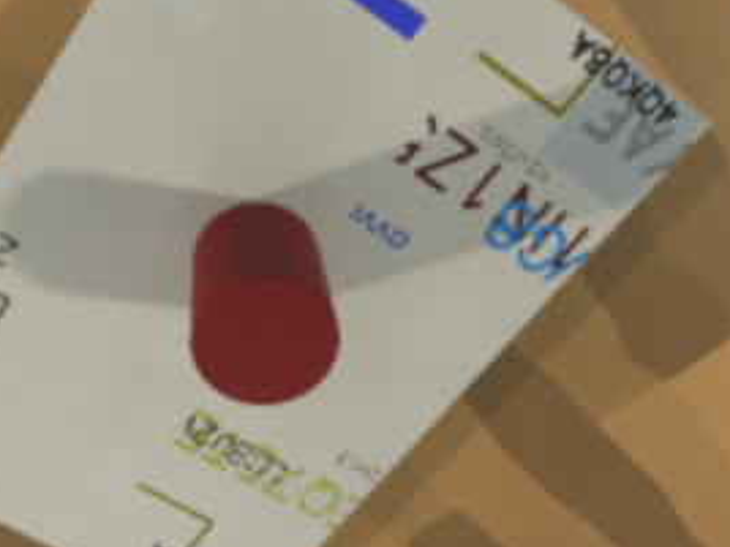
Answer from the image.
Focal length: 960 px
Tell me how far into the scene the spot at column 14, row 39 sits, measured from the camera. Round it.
22 cm.
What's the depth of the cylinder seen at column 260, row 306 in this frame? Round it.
19 cm.
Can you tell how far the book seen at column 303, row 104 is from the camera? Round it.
22 cm.
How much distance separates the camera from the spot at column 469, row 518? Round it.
30 cm.
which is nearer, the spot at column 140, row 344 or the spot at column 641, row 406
The spot at column 140, row 344.
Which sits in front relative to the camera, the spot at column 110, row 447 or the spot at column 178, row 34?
The spot at column 178, row 34.
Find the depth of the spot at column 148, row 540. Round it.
27 cm.
